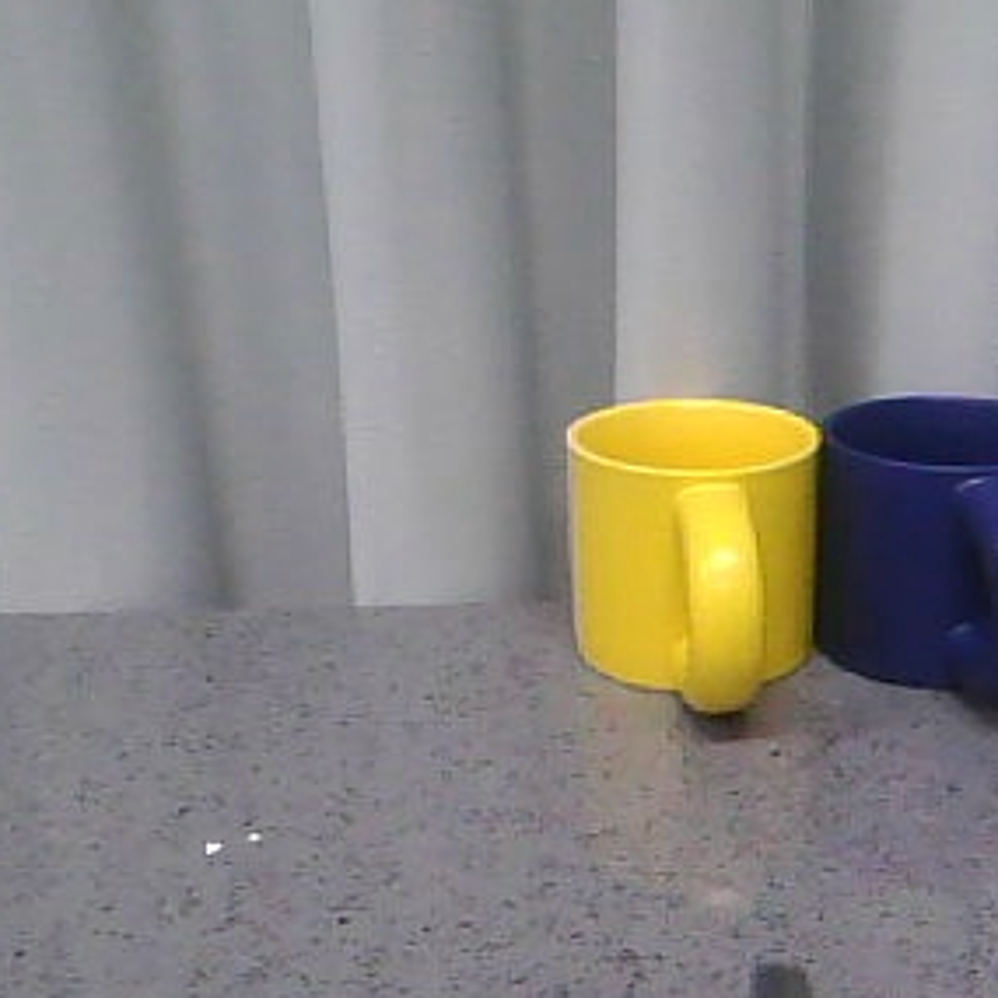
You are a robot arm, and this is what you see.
Question: Would 'it's to the left of the yellow mug near column 688, row 488' be a correct hint for locating the blue mug near column 943, row 495 in this photo?
Answer: No

Question: Suppose the blue mug near column 943, row 495 leans over sideways onto the yellow mug near column 688, row 488. Which side of the blue mug near column 943, row 495 should be propped, right or left, camera's view?
Answer: Left

